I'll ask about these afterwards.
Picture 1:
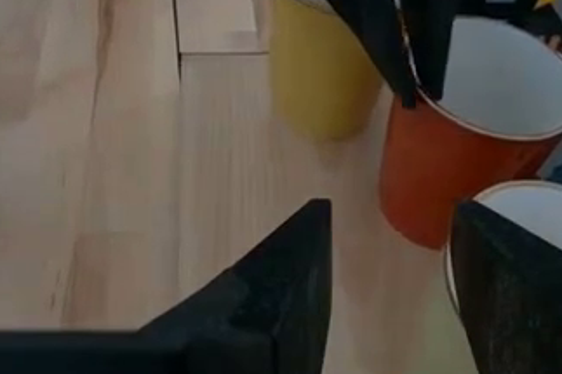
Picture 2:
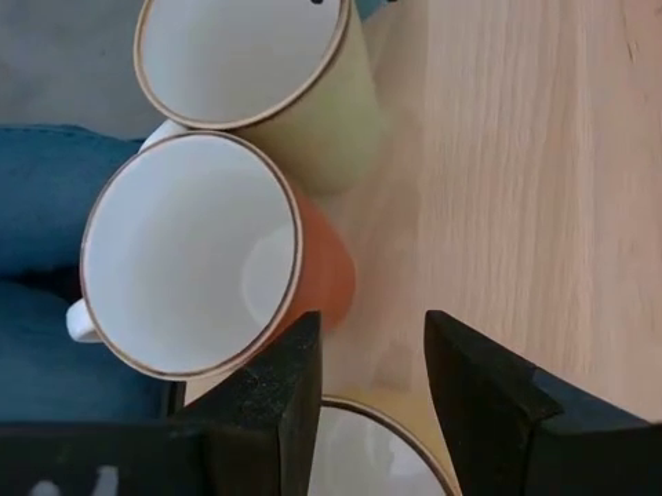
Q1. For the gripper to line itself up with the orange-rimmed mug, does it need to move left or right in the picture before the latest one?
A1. Right.

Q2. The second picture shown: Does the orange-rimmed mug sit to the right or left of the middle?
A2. Left.

